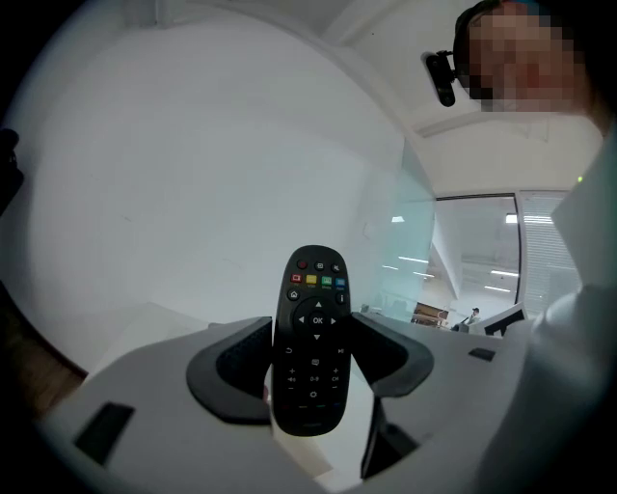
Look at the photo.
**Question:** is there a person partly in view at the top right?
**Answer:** yes, with their face blurred

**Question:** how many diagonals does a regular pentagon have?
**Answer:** A regular pentagon has five diagonals.

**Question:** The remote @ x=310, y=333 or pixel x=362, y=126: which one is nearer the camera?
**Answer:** That's the remote @ x=310, y=333.

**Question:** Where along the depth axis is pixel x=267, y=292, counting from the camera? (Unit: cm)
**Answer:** Pixel x=267, y=292 sits about 56.9 centimeters away.

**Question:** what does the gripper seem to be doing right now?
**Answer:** holding up a remote control

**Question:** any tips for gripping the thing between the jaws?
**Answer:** grip it by the sides, avoid pressing buttons

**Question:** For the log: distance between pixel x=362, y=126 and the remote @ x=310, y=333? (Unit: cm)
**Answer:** It comes to 114.2 centimeters.

